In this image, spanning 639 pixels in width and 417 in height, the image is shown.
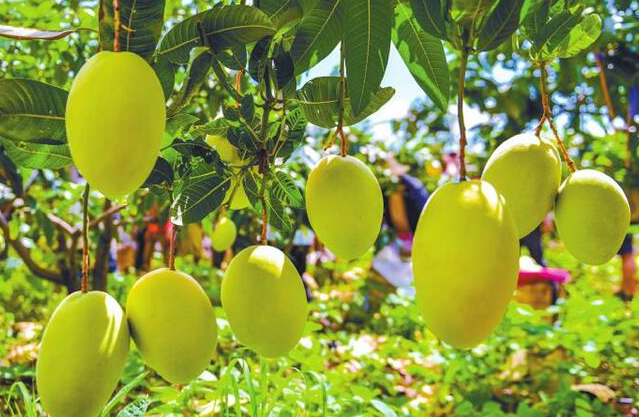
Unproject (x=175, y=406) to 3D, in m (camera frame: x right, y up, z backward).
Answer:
(-0.33, -0.46, -1.43)

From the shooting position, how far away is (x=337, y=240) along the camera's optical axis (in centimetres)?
53

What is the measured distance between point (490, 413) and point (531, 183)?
1.18 meters

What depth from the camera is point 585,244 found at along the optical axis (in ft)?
1.64

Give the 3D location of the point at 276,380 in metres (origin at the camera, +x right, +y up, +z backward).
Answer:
(-0.11, -0.46, -1.65)

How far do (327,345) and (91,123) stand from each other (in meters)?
2.29

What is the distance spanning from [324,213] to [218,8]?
187mm

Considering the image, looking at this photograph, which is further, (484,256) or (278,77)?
(278,77)

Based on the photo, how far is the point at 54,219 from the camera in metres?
1.97

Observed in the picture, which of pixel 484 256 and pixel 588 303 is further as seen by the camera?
pixel 588 303

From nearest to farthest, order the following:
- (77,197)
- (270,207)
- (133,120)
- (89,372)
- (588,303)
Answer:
(133,120) < (89,372) < (270,207) < (77,197) < (588,303)

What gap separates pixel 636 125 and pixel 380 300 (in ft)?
6.10

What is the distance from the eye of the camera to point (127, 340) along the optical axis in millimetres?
482

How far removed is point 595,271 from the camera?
4.79 metres

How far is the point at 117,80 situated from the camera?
0.35 metres

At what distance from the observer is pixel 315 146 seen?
2.56 metres

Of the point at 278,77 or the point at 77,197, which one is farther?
the point at 77,197

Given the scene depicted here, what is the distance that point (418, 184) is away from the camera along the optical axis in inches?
122

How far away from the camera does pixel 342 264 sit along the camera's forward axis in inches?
132

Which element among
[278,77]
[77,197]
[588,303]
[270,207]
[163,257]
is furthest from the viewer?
[163,257]

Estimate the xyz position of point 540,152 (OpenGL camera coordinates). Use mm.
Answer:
(176, 45, -498)

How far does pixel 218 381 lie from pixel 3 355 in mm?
1050

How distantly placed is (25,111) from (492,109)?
6.21ft
